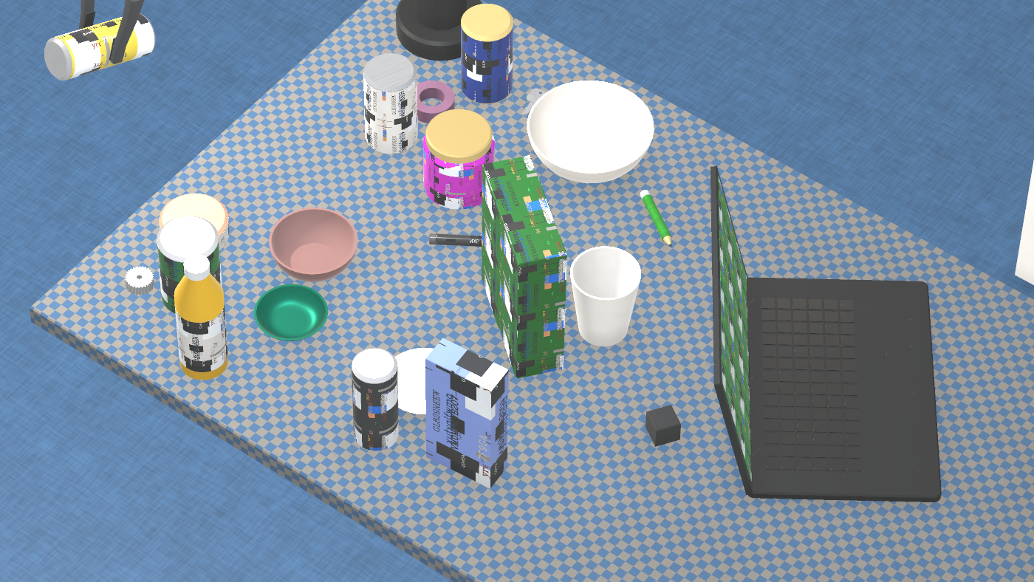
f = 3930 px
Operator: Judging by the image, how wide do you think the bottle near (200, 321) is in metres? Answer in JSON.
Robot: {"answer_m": 0.06}
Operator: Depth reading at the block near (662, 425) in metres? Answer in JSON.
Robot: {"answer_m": 4.61}
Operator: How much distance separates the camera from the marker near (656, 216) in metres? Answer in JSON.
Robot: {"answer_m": 4.85}
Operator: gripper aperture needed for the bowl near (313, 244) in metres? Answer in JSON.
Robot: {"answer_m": 0.11}
